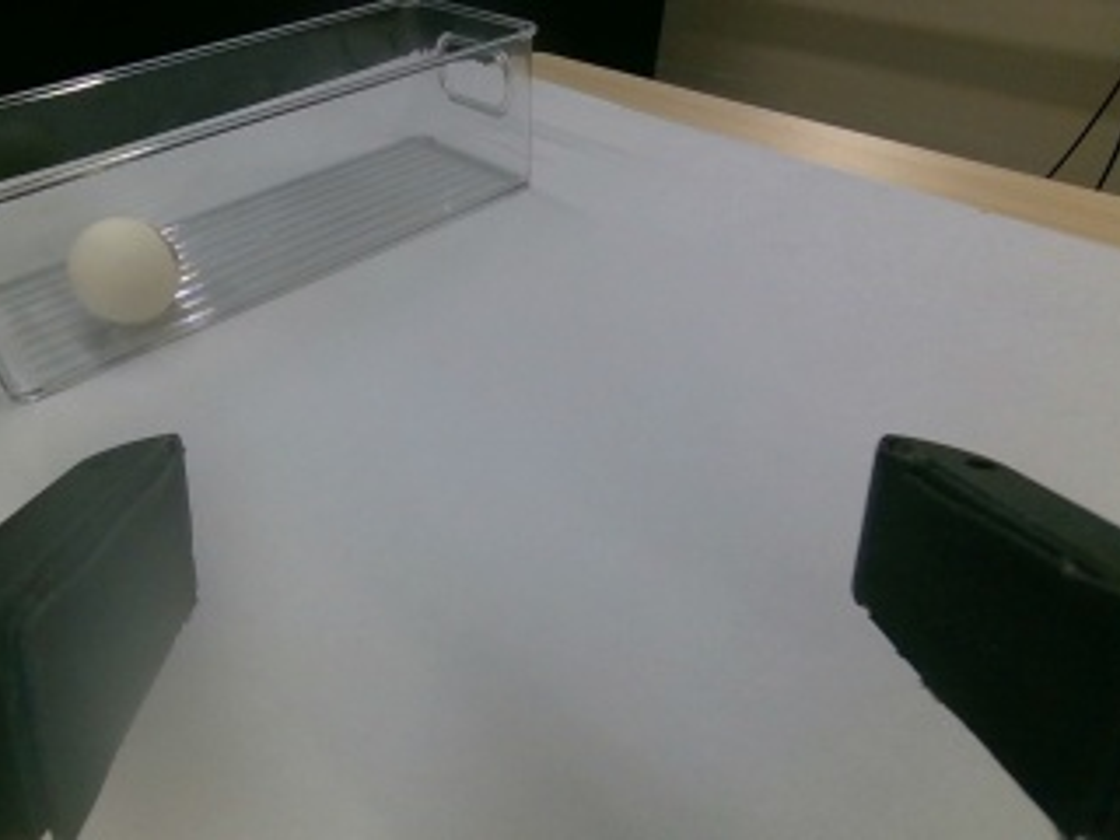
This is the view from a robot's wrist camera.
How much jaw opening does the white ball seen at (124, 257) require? Best guess: 3.7 cm.
